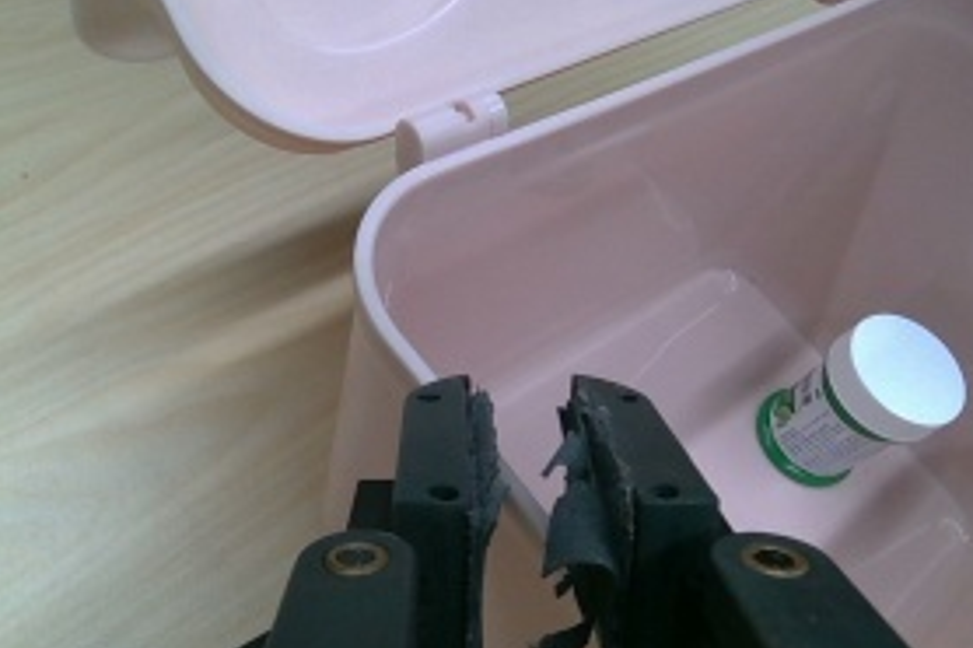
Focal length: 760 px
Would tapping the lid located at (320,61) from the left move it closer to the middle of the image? Yes
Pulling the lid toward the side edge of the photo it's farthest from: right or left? Right
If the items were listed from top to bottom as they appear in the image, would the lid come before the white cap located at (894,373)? Yes
